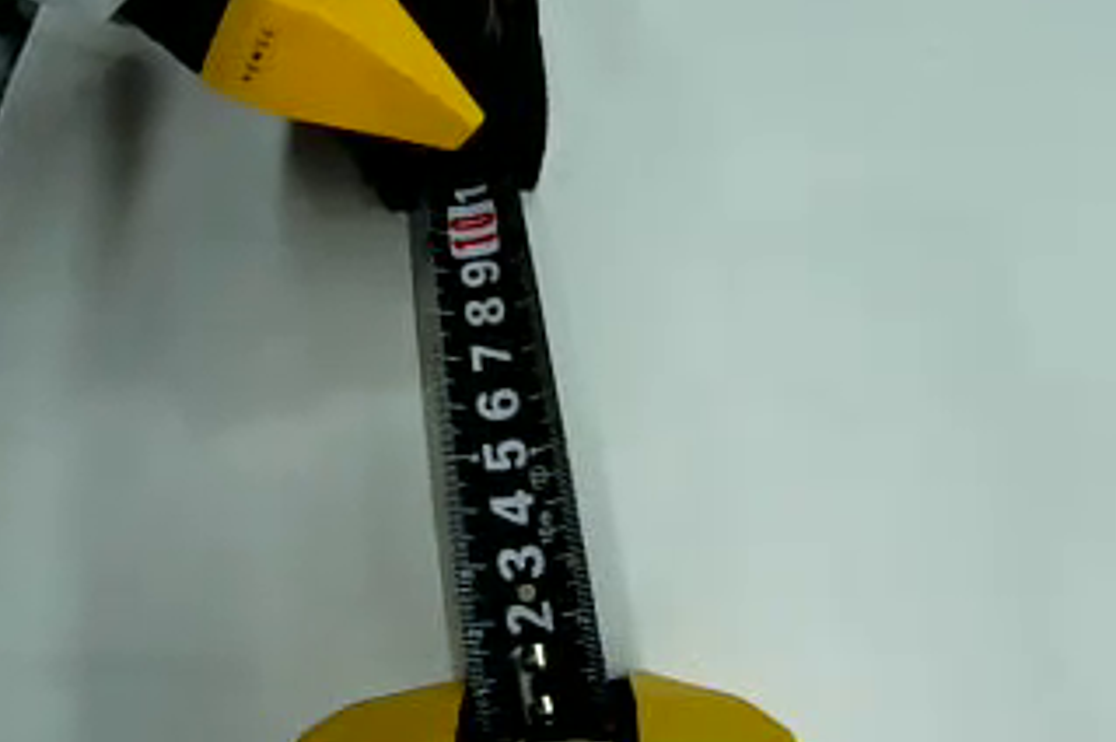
Find the true width of the tape measure. (in cm) Number only.
Answer: 2.2
